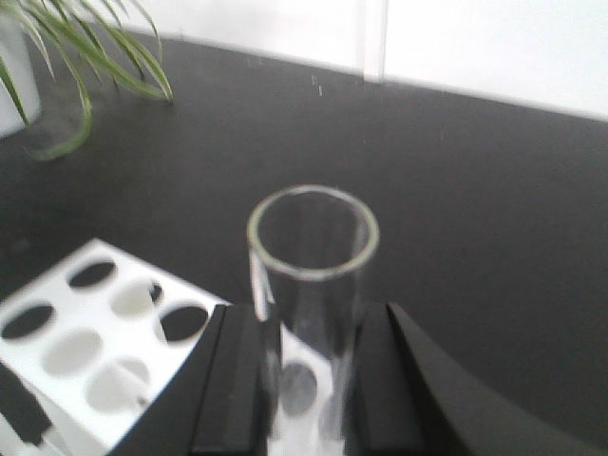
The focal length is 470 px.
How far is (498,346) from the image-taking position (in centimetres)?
30.8

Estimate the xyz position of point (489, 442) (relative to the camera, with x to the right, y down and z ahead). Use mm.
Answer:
(26, 33, 68)

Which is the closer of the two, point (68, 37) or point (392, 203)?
point (392, 203)

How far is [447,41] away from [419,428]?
608 mm

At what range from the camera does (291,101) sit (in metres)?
0.640

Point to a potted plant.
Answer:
[66,57]

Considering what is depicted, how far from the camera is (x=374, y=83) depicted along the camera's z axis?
0.674 m

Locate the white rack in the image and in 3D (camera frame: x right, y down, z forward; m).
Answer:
(77,328), at (-0.103, 0.053, 0.212)

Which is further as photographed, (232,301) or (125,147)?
(125,147)

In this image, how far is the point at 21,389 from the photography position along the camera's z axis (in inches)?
11.59

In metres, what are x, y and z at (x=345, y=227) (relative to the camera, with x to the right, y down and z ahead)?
(0.009, 0.004, 0.107)

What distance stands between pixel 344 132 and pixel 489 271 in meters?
0.259

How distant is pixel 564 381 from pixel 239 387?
0.267 metres

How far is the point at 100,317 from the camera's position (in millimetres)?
217

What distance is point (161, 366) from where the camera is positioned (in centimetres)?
19.4

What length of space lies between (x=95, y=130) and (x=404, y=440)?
1.959 feet

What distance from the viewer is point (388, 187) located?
461 millimetres

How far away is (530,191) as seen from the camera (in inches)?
17.52

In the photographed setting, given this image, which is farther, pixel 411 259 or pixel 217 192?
pixel 217 192
